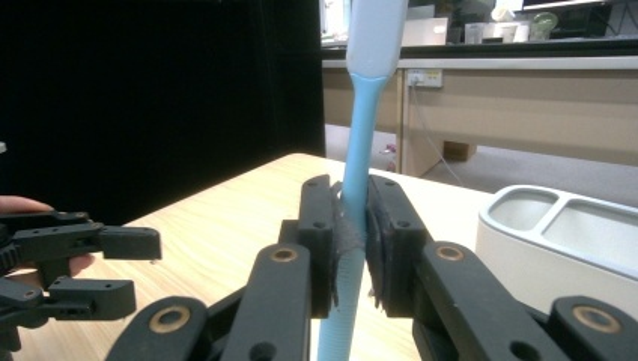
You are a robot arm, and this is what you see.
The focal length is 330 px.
Prompt: Looking at this photo, what's the depth of the white two-compartment holder at (565, 226) in cm?
Response: 22.7 cm

Prompt: Point (613, 224) from point (122, 197), distance in cm?
Response: 132.2 cm

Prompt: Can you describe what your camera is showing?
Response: My black gripper is holding a slim light-blue object upright over a light wooden table, with a white divided container to the right, another black gripper and part of a hand at the left, and a cluttered counter in the background.

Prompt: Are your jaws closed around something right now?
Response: Yes, they're gripping something.

Prompt: Can you tell how far the light-blue toothbrush at (364, 128) is from the camera in cm?
Response: 9.0 cm

Prompt: what's the real distance the white two-compartment holder at (565, 226) to the light-blue toothbrush at (364, 128)
Report lengths in cm.
Response: 21.5 cm

